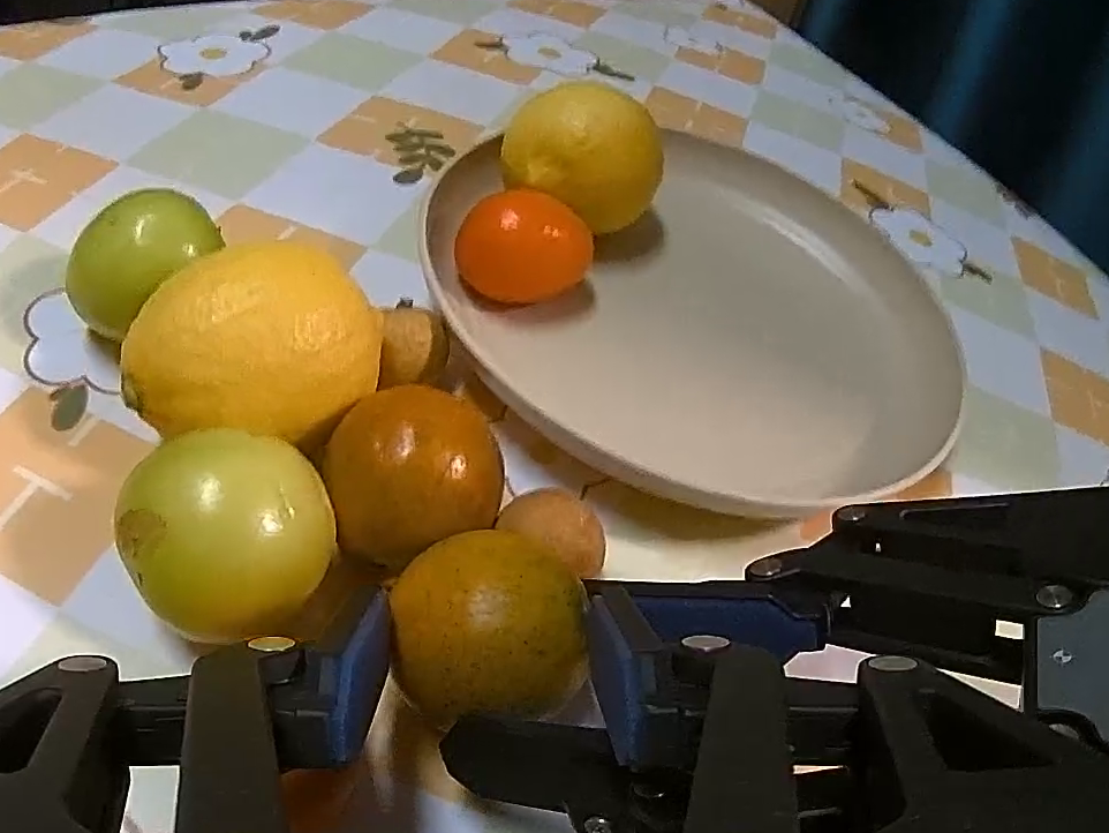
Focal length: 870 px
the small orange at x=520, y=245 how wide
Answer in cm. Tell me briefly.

It measures about 4.5 centimeters.

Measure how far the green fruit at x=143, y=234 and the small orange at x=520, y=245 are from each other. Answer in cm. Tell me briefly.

Best guess: 11.4 centimeters.

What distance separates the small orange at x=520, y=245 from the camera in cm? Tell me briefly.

Roughly 26.6 centimeters.

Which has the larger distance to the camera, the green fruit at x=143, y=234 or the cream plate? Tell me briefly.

The cream plate, I'd say.

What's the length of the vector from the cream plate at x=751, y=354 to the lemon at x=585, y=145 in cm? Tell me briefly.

9.2 centimeters

